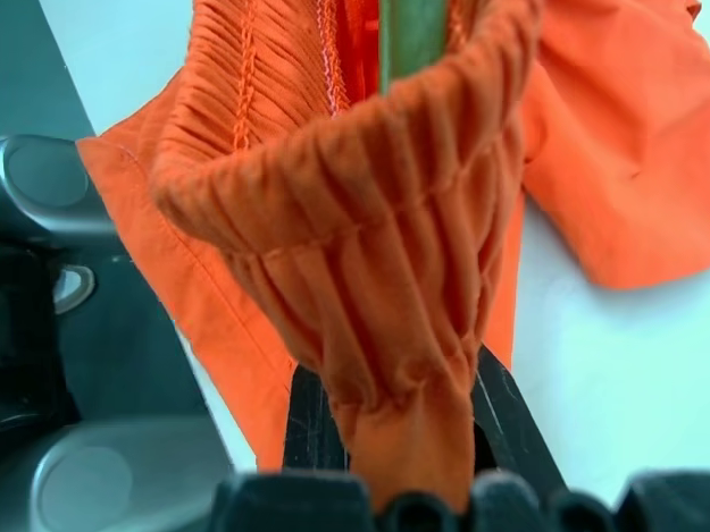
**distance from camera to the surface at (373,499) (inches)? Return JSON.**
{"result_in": 2.3}

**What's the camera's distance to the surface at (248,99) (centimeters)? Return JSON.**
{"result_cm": 9.0}

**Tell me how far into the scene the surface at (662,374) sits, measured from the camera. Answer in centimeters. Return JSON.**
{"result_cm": 20.0}

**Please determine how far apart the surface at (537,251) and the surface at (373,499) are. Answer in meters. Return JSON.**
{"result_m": 0.178}

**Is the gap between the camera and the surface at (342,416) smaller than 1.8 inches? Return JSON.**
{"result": false}

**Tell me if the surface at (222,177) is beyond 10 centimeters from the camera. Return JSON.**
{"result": false}

